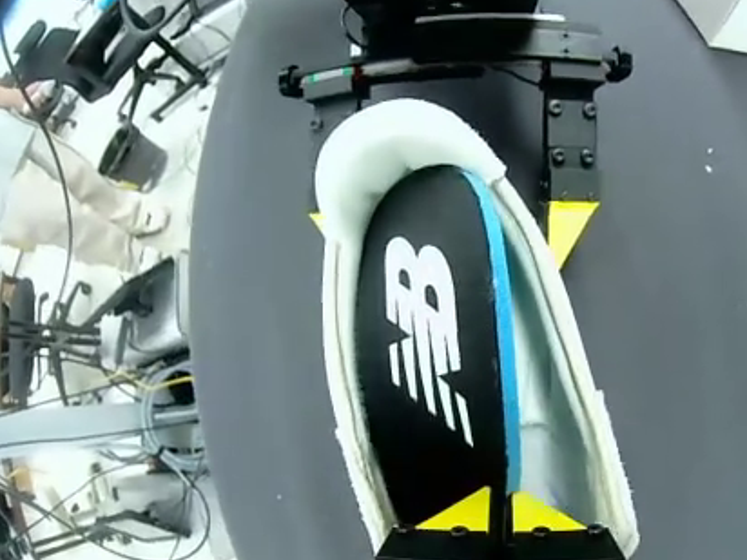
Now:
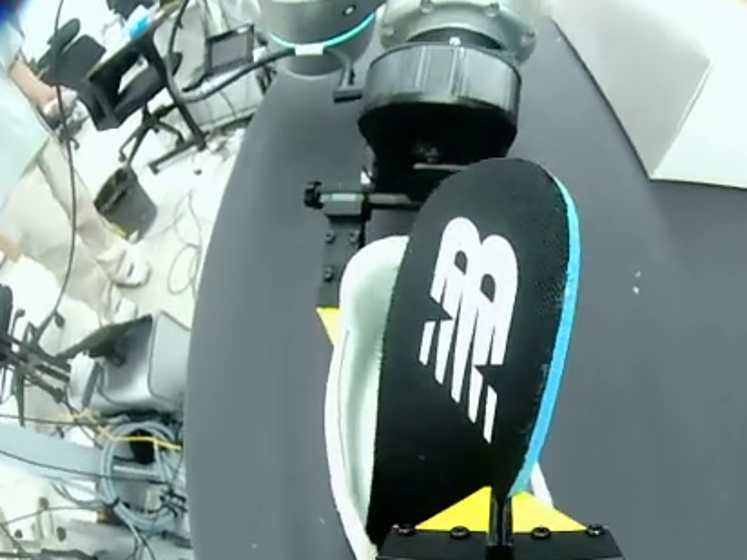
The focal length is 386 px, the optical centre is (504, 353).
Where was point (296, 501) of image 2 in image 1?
[317, 446]
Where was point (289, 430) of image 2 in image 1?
[300, 366]
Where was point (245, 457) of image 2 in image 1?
[257, 403]
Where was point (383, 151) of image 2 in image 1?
[371, 9]
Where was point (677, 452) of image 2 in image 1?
out of view
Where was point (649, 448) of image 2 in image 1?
[726, 364]
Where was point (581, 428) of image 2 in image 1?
[647, 340]
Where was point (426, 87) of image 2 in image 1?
out of view
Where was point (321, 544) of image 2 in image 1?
[350, 493]
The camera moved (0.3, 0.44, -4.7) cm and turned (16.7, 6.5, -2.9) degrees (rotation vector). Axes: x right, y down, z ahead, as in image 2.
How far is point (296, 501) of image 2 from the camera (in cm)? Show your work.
Match in image 1: (317, 446)
Lens distortion: too large to triangulate
Depth by eye ≈ 20.4 cm
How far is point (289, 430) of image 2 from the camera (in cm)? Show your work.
Match in image 1: (300, 366)
Lens distortion: too large to triangulate
Depth by eye ≈ 21.8 cm
